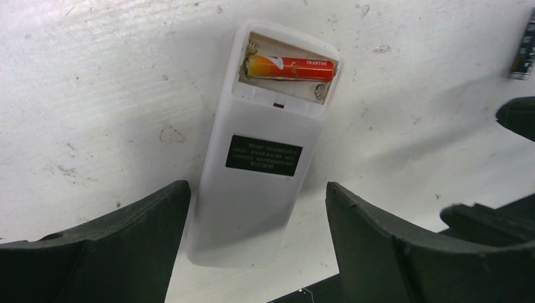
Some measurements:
Guess how far the dark battery located at (518,66) is from the lens.
=> 0.172 metres
How long do you think the red-orange battery located at (264,67) is?
=> 0.044 metres
Find the depth of the red-orange battery located at (264,67).
=> 0.123 metres
